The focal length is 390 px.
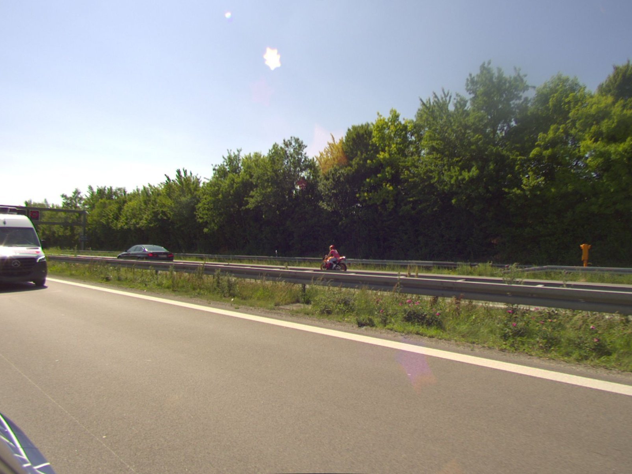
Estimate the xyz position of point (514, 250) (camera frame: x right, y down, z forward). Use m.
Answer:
(13.91, 0.90, 27.36)

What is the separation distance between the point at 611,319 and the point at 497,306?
6.13 feet

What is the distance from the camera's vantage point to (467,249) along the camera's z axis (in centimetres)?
2931

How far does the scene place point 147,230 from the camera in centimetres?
5897

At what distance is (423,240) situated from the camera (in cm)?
3070

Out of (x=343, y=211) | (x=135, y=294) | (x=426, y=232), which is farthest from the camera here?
(x=343, y=211)

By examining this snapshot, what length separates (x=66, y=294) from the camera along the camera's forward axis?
465 inches

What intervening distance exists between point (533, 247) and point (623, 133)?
330 inches

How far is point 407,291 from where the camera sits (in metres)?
7.49

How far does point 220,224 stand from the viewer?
44.6 meters

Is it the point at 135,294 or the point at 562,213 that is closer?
the point at 135,294

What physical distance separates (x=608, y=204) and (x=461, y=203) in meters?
8.40

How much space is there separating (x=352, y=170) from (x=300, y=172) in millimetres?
7397

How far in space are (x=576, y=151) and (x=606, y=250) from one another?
6.15 metres

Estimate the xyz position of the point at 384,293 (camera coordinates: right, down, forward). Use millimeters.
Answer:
(1340, 1068, 7707)

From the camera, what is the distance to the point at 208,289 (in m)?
11.6

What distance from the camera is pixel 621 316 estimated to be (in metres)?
5.83

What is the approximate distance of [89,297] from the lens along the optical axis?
10951 mm

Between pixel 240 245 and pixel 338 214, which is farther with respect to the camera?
pixel 240 245

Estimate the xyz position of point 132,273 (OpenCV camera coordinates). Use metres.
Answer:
(-7.58, 1.48, 16.38)

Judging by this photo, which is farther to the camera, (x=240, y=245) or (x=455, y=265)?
(x=240, y=245)

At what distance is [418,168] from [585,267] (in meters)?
13.5

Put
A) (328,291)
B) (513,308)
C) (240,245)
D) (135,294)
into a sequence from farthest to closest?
(240,245), (135,294), (328,291), (513,308)
